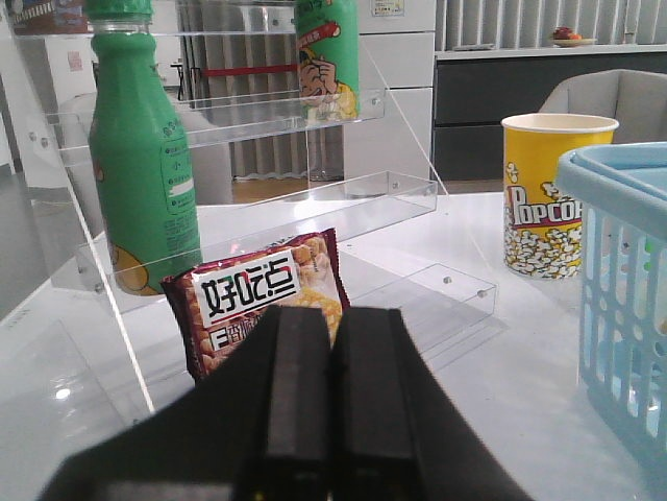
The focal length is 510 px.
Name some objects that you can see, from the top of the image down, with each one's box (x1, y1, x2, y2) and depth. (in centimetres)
- green bottle: [87, 0, 201, 295], 33.9 cm
- green snack can: [296, 0, 359, 120], 50.2 cm
- beige chair: [540, 69, 667, 143], 146.2 cm
- yellow popcorn bucket: [501, 113, 619, 279], 56.8 cm
- blue plastic basket: [557, 143, 667, 468], 28.8 cm
- red snack bag: [162, 229, 349, 381], 34.7 cm

